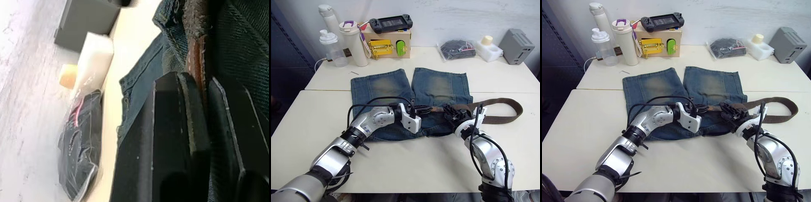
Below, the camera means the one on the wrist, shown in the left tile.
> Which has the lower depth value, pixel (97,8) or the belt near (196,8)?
The belt near (196,8)
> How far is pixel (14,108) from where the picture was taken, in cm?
64.3 cm
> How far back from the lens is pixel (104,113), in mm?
552 mm
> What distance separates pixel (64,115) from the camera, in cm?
66.3 cm
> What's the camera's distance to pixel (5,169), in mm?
576 mm
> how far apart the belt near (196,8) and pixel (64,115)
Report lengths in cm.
59.1 cm
